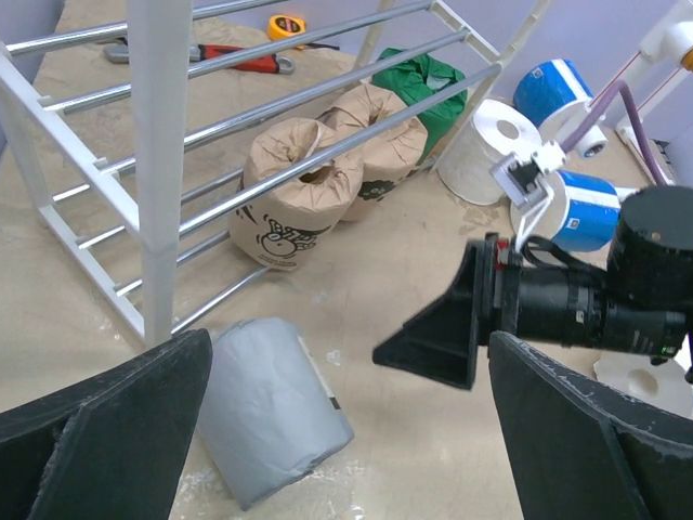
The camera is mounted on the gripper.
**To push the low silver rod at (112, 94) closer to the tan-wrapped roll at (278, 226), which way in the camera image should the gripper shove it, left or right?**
Right

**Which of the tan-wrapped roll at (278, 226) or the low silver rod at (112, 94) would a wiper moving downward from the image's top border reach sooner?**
The low silver rod

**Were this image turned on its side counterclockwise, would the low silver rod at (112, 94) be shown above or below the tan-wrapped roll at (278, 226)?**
Below

